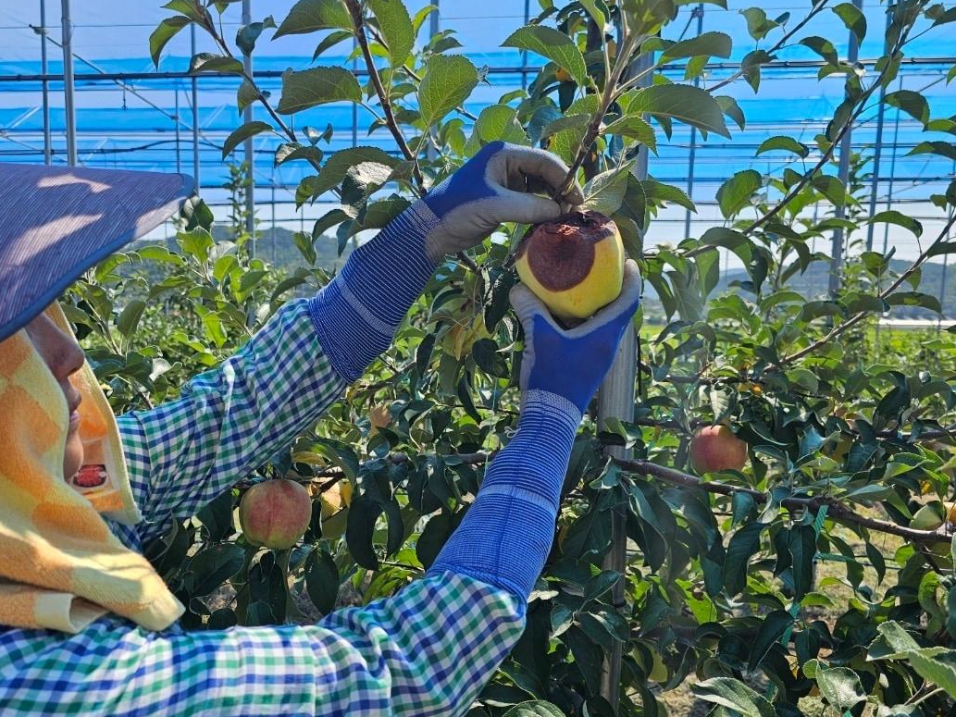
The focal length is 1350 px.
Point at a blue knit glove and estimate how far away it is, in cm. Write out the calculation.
Position in the image: (536, 442)
Edge pixels: (484, 580), (629, 261)
Size in pixels = sqrt((629 - 484)**2 + (580 - 261)**2) = 350 px
Actual size ~ 25.8 cm
Depth = focal length * actual size / size in pixels = 1350 * 25.8 / 350 = 99.5 cm
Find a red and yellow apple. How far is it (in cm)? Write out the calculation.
Position in the image: (573, 264)
Edge pixels: (545, 303), (606, 216)
Size in pixels = sqrt((606 - 545)**2 + (303 - 216)**2) = 106 px
Actual size ~ 8.7 cm
Depth = focal length * actual size / size in pixels = 1350 * 8.7 / 106 = 110.8 cm
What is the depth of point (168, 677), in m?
0.832
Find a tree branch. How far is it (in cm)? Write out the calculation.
Position in the image: (788, 503)
Edge pixels: (616, 462), (950, 537)
Size in pixels = sqrt((950 - 616)**2 + (537 - 462)**2) = 342 px
Actual size ~ 30.9 cm
Depth = focal length * actual size / size in pixels = 1350 * 30.9 / 342 = 122.0 cm
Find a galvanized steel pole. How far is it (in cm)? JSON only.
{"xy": [846, 156], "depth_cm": 434.0}
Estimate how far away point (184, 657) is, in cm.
84.6
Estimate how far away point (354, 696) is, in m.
0.852
